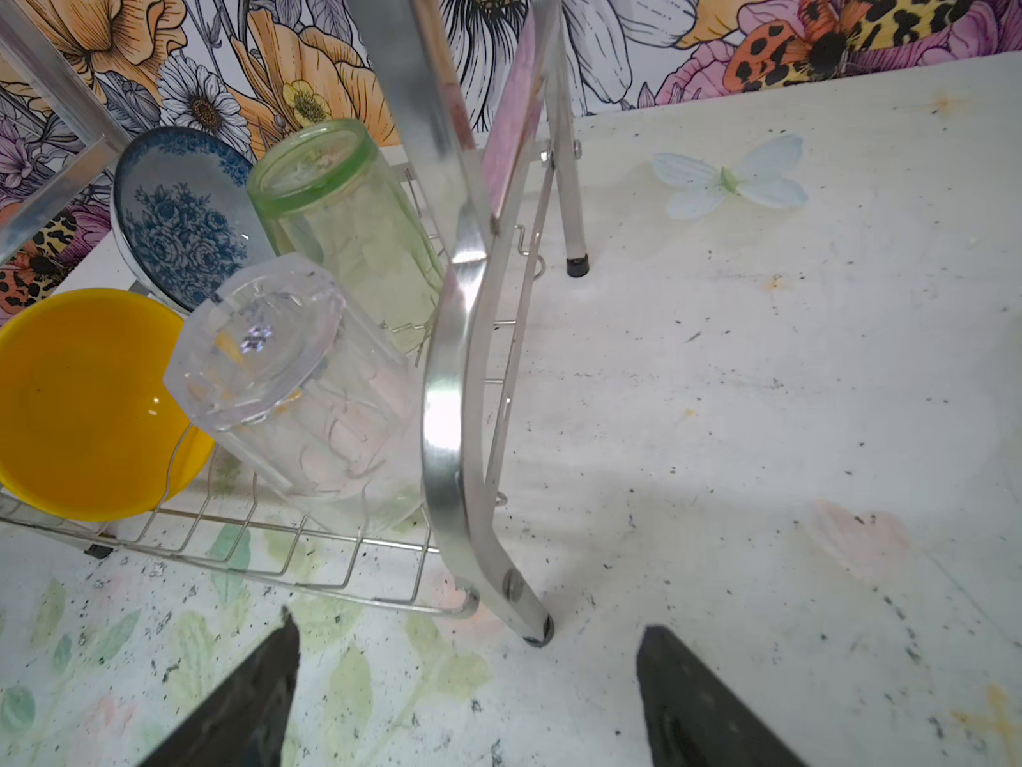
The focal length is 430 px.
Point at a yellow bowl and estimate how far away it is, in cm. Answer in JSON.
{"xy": [78, 422], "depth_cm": 22.7}
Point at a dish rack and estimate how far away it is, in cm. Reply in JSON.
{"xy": [367, 565], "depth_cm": 24.5}
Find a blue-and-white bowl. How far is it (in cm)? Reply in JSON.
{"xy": [188, 225], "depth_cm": 31.1}
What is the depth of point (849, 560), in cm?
18.5
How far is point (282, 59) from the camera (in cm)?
49.3
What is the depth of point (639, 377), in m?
0.258
